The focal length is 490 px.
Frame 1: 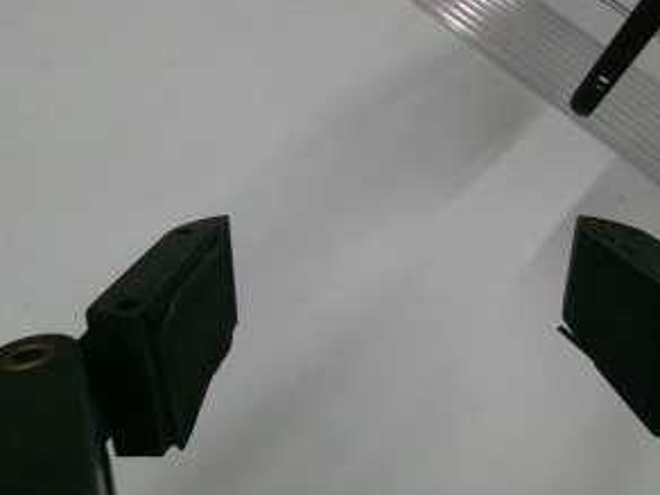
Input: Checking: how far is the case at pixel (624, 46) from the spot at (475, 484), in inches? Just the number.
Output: 7.0
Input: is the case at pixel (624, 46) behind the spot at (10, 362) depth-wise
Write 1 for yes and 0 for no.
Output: 1
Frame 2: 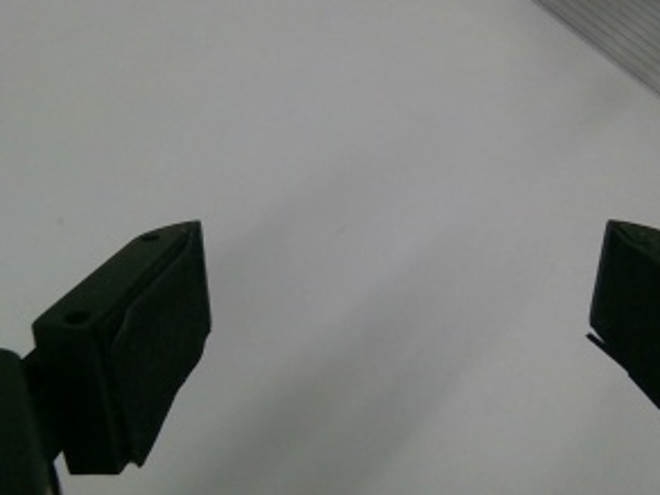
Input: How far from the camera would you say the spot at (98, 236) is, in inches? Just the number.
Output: 7.8
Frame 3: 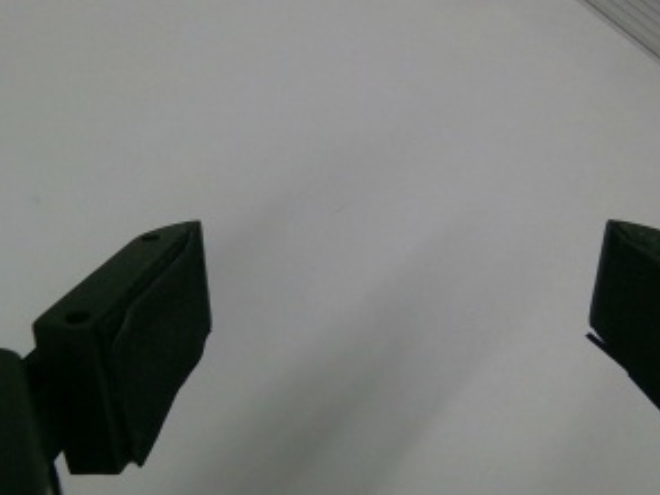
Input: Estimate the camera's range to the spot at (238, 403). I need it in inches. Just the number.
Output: 6.4
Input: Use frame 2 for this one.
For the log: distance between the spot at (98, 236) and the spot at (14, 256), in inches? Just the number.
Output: 1.1
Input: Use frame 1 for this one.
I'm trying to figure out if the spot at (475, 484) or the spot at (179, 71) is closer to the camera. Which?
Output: spot at (475, 484)
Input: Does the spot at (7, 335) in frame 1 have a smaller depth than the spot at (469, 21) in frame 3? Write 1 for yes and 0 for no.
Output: 1
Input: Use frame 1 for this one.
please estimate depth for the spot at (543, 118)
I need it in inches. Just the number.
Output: 12.1
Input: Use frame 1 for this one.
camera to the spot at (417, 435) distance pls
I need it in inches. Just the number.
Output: 7.9
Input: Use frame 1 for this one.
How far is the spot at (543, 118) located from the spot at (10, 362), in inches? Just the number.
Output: 12.4
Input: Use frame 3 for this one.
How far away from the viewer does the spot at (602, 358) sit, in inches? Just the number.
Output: 7.4
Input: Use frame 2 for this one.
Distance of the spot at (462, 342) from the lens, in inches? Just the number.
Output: 7.7
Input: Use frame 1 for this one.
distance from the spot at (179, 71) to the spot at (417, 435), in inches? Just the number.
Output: 9.1
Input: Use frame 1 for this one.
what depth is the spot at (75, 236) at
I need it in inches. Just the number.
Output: 8.9
